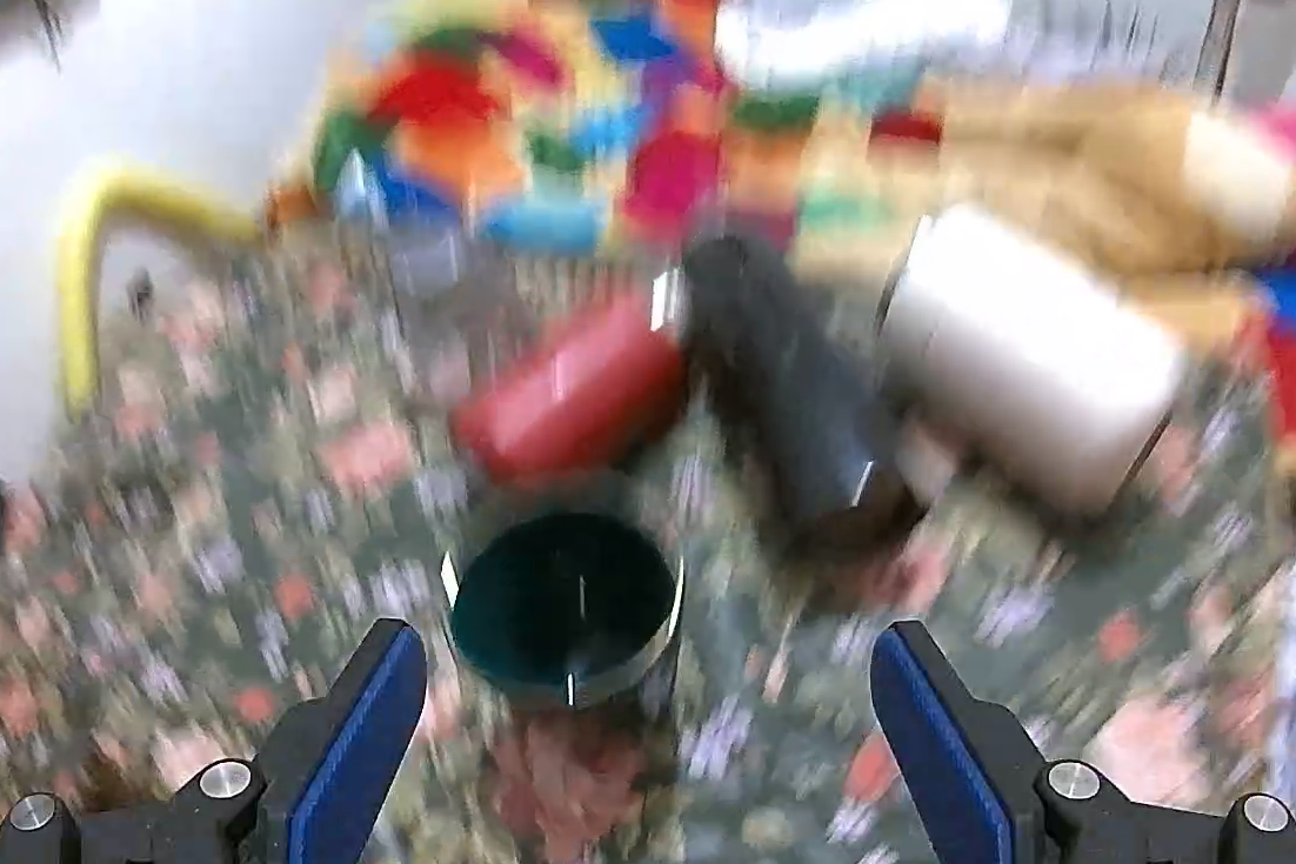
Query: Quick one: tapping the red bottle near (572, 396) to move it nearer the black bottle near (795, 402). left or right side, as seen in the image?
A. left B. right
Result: A. left
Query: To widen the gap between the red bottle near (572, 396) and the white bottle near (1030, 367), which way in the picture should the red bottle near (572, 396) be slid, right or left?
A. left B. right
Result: A. left
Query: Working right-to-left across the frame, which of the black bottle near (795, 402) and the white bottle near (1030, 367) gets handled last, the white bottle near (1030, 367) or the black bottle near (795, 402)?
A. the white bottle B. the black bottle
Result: B. the black bottle
